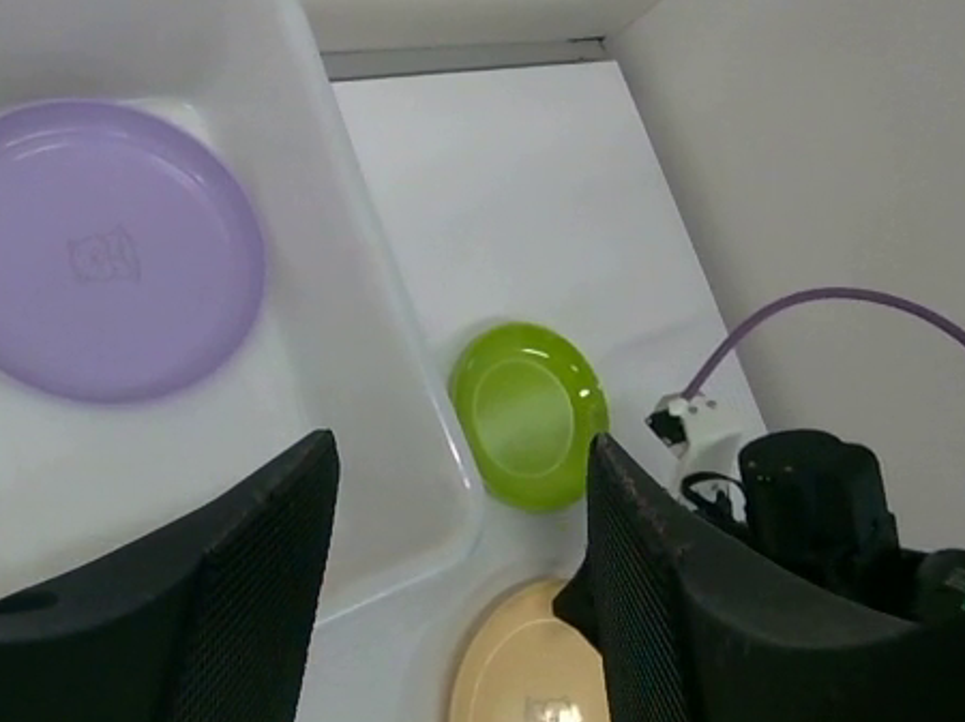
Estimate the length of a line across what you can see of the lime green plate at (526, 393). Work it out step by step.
Physical span ≈ 15.2 cm
Opposite edges: (498, 326), (570, 503)
Span in pixels = sqrt((570 - 498)^2 + (503 - 326)^2) = 191 px
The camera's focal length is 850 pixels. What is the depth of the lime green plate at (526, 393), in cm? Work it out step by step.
Depth = focal length * physical span / span in pixels = 850 * 15.2 / 191 = 67.6 cm
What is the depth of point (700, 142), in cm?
84.6
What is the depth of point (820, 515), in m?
0.445
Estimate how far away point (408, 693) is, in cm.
56.9
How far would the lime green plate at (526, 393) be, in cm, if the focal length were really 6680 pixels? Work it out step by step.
Depth = focal length * physical span / span in pixels = 6680 * 15.2 / 191 = 531.6 cm
